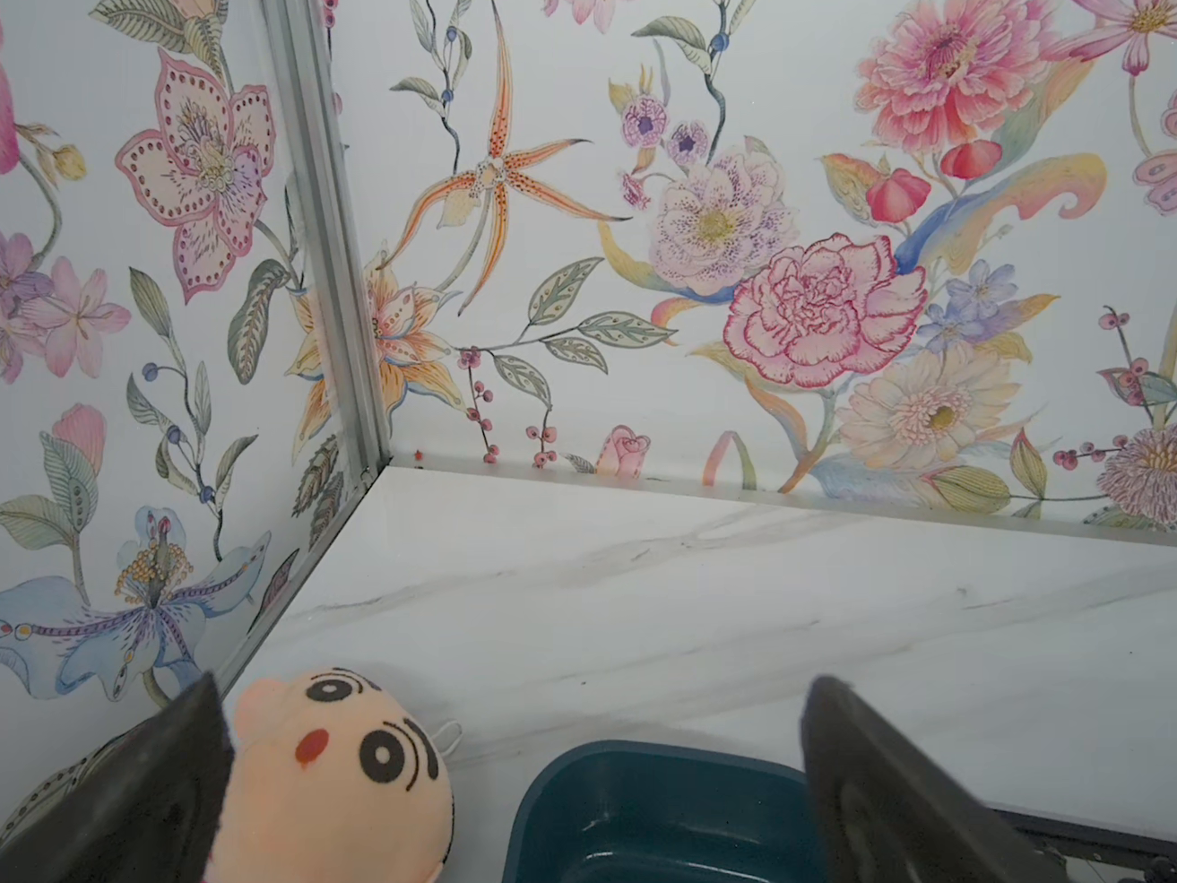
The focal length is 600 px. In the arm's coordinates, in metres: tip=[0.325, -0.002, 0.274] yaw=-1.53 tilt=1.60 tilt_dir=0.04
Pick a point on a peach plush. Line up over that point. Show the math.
Peach plush: at (336, 821)
Where the gripper would land: below the picture
Gap right in the picture ≈ -0.082 m
Gap up in the picture ≈ 0.097 m
Picture right, in the arm's axes = (cos(yaw), sin(yaw)) = (cos(-1.53), sin(-1.53)) = (0.041, -0.999)
Picture up, in the arm's axes = (-sin(yaw), cos(yaw)) = (0.999, 0.041)
Move = gap right * picture right + gap up * picture up = -0.082 * (0.041, -0.999) + 0.097 * (0.999, 0.041) = (0.094, 0.086) m
Goal = tip + move = (0.325, -0.002) + (0.094, 0.086) = (0.419, 0.084) m
Length of the move = sqrt(0.094^2 + 0.086^2) = 0.127 m
Lined up already (within 0.02 m)? 0.127 >= 0.02, so no
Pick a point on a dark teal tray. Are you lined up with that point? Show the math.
Dark teal tray: at (653, 832)
Where the gripper would land: below the picture
Gap right in the picture ≈ 0.063 m
Gap up in the picture ≈ 0.123 m
Picture right, in the arm's axes = (cos(yaw), sin(yaw)) = (cos(-1.53), sin(-1.53)) = (0.041, -0.999)
Picture up, in the arm's axes = (-sin(yaw), cos(yaw)) = (0.999, 0.041)
Move = gap right * picture right + gap up * picture up = 0.063 * (0.041, -0.999) + 0.123 * (0.999, 0.041) = (0.125, -0.058) m
Goal = tip + move = (0.325, -0.002) + (0.125, -0.058) = (0.450, -0.060) m
Length of the move = sqrt(0.125^2 + (-0.058)^2) = 0.138 m
Lined up (within 0.02 m)? 0.138 >= 0.02, so no
